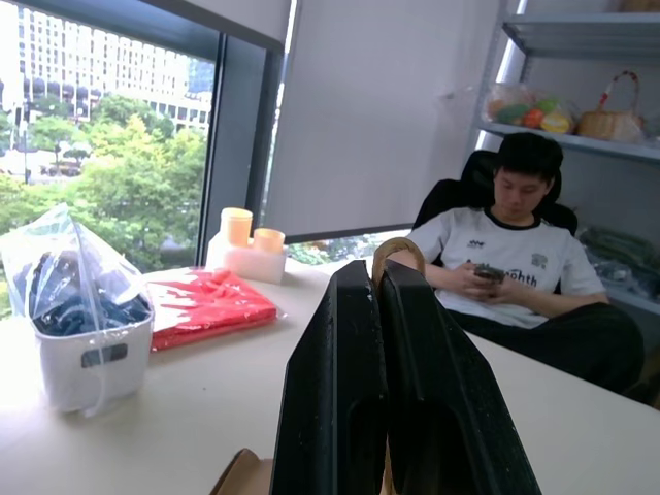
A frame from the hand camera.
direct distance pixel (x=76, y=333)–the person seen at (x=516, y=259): 89.3 centimetres
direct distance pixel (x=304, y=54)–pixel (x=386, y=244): 95.3 centimetres
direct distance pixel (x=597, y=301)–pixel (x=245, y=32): 94.4 centimetres
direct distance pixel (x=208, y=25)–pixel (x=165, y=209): 45.9 centimetres
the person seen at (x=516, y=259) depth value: 95.8 centimetres
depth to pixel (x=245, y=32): 78.6 centimetres
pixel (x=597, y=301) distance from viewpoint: 90.4 centimetres
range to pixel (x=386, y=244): 10.1 centimetres
